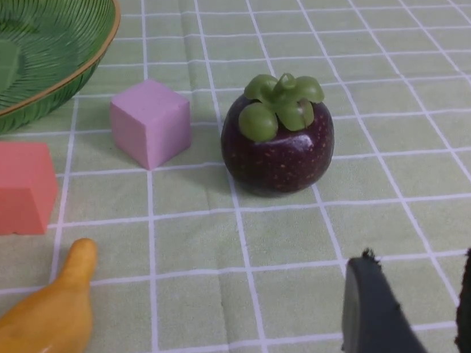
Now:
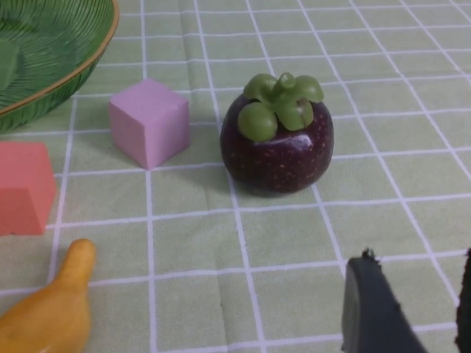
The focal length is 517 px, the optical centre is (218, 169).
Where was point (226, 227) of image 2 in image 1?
[226, 226]
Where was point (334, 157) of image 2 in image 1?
[334, 157]
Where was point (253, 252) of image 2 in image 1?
[254, 251]
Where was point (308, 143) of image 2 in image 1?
[308, 143]
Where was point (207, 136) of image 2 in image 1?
[208, 136]
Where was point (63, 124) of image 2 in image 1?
[65, 124]
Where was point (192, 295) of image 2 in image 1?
[193, 294]
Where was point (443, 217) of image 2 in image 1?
[443, 217]
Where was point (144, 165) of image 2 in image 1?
[146, 165]
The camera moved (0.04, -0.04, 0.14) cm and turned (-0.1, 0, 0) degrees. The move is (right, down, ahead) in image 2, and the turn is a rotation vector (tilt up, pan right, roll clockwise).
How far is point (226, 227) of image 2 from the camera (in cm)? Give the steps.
Match in image 1: (226, 226)
Lens distortion: small
With the camera's turn undone = (226, 226) rotated by (0.1, 0, 0) degrees = (226, 225)
Parallax in y = 225 − 227 = -2 px, too small to triangulate
Estimated depth ≈ 27.8 cm
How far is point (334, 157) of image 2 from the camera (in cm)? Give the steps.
Match in image 1: (334, 157)
Lens distortion: small
With the camera's turn undone = (334, 157) rotated by (0.1, 0, 0) degrees = (334, 156)
Parallax in y = 156 − 157 = -1 px, too small to triangulate
Estimated depth ≈ 32.0 cm
